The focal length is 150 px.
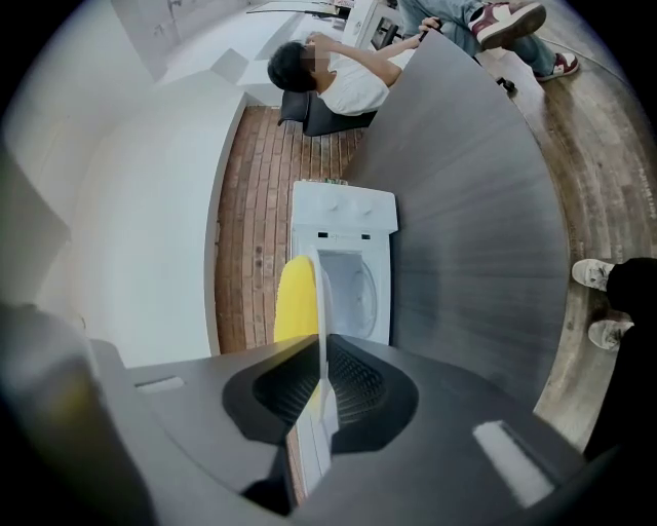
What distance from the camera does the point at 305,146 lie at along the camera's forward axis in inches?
32.21

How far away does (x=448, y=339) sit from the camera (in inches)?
8.13

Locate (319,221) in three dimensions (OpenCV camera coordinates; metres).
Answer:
(-0.019, -0.082, 0.314)

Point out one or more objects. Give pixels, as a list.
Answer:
- corn [298,298]
- microwave [349,269]
- plate [322,309]

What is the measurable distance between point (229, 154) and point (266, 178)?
1.006ft

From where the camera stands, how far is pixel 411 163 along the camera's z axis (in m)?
0.294

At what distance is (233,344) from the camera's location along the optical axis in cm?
70.4

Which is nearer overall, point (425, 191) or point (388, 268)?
point (425, 191)

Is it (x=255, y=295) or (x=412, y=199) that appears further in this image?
(x=255, y=295)

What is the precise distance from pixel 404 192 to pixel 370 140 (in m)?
0.317

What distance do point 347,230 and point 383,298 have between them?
183 mm

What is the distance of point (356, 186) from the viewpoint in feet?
1.962

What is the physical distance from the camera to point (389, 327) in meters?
0.371

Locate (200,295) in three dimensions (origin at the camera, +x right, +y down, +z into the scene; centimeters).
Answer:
(-57.4, 15.3, 57.0)

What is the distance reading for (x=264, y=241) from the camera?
762mm

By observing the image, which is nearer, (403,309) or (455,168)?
(455,168)

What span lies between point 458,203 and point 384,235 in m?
0.183

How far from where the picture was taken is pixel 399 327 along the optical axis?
1.098 feet
